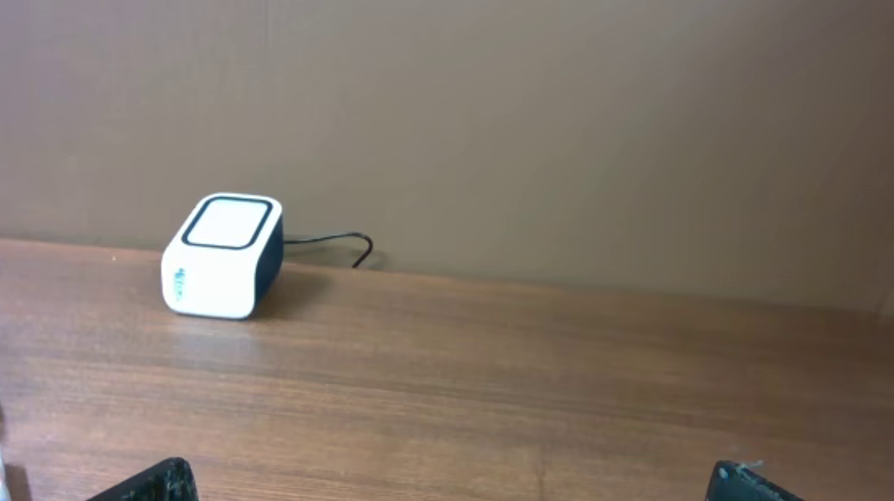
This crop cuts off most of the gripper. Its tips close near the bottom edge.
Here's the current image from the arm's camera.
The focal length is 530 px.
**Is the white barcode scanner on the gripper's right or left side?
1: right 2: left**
2

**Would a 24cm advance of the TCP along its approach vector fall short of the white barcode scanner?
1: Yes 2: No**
1

